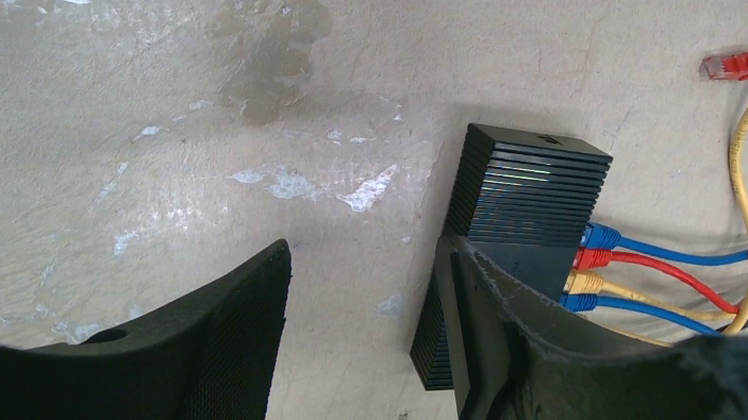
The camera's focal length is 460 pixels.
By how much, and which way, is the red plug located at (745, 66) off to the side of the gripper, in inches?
Right by 7.8 in

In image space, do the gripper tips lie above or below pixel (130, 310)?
Above

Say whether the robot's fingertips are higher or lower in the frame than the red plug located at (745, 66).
Lower

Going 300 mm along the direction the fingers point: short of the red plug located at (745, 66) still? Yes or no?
No

